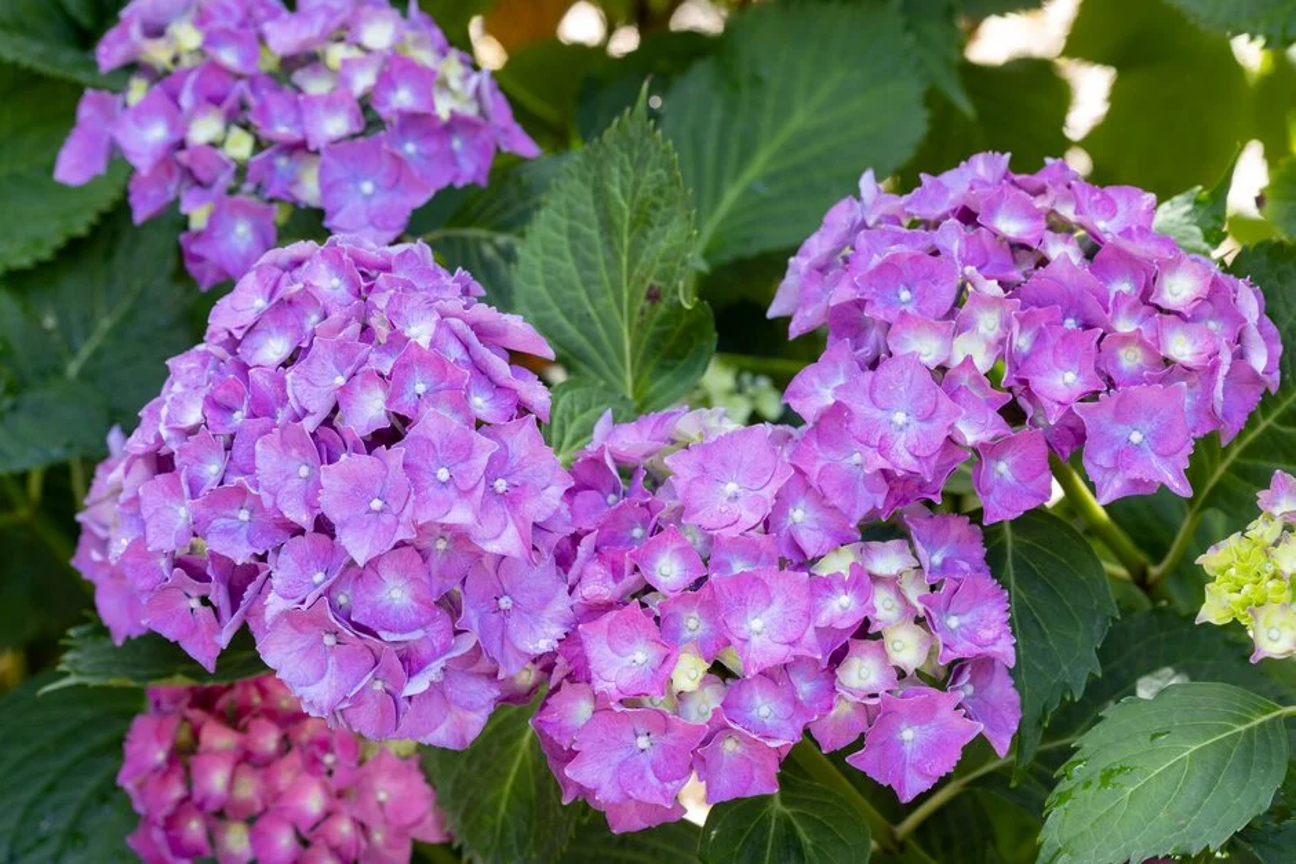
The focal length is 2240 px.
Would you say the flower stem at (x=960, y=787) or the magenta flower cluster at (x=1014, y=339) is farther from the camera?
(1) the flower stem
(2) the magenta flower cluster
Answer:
(1) the flower stem
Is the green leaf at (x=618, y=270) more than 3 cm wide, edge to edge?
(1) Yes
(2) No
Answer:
(1) Yes
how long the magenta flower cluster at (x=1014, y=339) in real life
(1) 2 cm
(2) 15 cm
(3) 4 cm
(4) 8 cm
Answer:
(2) 15 cm
